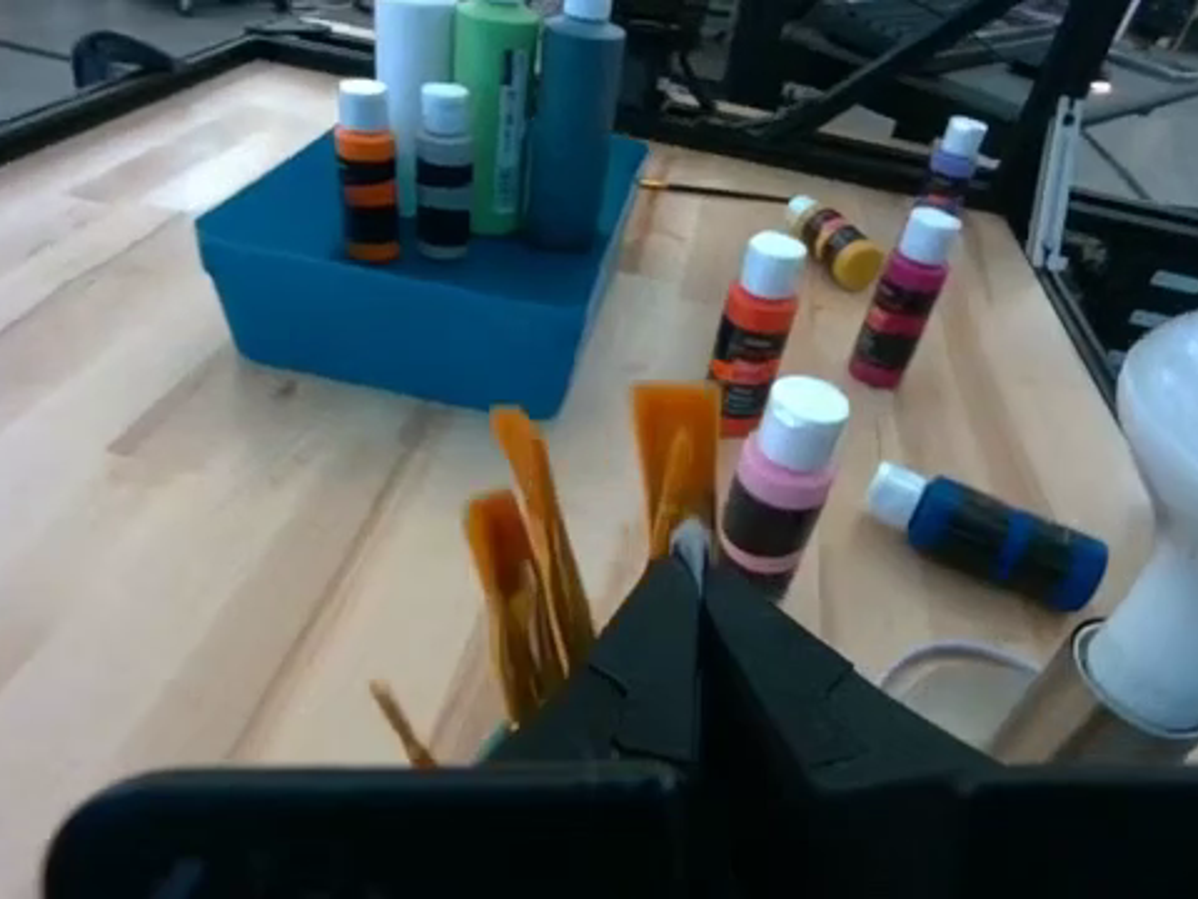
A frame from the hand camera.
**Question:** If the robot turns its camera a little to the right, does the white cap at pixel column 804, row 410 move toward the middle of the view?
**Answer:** yes

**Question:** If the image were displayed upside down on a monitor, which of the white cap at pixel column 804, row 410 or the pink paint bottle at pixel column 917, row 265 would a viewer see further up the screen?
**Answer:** the white cap

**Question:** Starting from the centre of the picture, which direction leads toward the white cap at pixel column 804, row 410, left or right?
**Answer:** right

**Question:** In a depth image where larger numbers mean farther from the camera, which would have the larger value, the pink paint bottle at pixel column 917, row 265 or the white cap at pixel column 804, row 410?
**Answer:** the pink paint bottle

